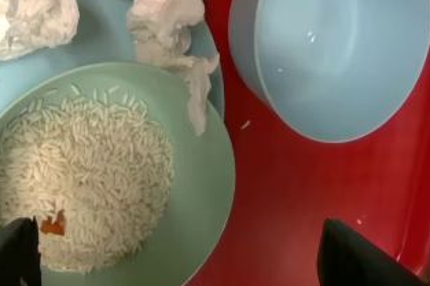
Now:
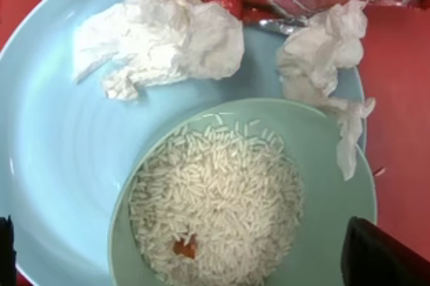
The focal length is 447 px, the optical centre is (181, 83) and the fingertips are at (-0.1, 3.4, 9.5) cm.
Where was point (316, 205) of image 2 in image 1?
[183, 163]
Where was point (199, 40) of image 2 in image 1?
[27, 7]
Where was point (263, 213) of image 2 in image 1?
[131, 179]
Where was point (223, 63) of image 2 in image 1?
[59, 30]
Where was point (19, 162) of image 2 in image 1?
out of view
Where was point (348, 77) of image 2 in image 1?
[200, 34]
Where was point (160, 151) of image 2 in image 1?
[14, 131]
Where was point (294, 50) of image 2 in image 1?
[141, 11]
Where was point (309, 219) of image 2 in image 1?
[178, 177]
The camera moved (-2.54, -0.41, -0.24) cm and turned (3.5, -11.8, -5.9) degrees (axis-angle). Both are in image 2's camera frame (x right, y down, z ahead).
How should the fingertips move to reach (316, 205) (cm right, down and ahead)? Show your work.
Same point in image 1: (183, 163)
Lens distortion: small
Corrected for the turn = (183, 163) rotated by (-3.5, 11.8, 5.9) degrees = (267, 198)
Parallax in x = 267 - 316 = -49 px
Pixels from centre = 267 - 181 = 86 px
Depth = (focal length * move right - pixels from centre * move ahead) / parallax = (447 * (-2.54) - 86 * (-0.24)) / (-49) = (-1135.38 - (-20.64)) / (-49) = -1114.74 / (-49) = 22.7 cm
Right of the camera = (x - centre x) * depth / focal length = (316 - 181) * 22.7 / 447 = 6.9 cm
Down from the camera = (y - centre y) * depth / focal length = (205 - 83) * 22.7 / 447 = 6.2 cm
From the fingertips = (right, down, depth) - fingertips = (6.9, 6.2, 22.7) - (-0.1, 3.4, 9.5) = (7.0, 2.8, 13.2) cm
Between the fingers? no
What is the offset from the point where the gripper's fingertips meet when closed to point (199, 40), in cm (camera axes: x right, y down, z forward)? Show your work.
Same point in image 1: (27, 7)
Lens distortion: small
Corrected for the turn = (27, 7) rotated by (-3.5, 11.8, 5.9) degrees = (132, 28)
Parallax in x = 132 - 199 = -67 px
Pixels from centre = 132 - 181 = -49 px
Depth = (focal length * move right - pixels from centre * move ahead) / parallax = (447 * (-2.54) - (-49) * (-0.24)) / (-67) = (-1135.38 - 11.76) / (-67) = -1147.14 / (-67) = 17.1 cm
Right of the camera = (x - centre x) * depth / focal length = (199 - 181) * 17.1 / 447 = 0.7 cm
Down from the camera = (y - centre y) * depth / focal length = (40 - 83) * 17.1 / 447 = -1.6 cm
From the fingertips = (right, down, depth) - fingertips = (0.7, -1.6, 17.1) - (-0.1, 3.4, 9.5) = (0.8, -5.0, 7.6) cm
Between the fingers? no
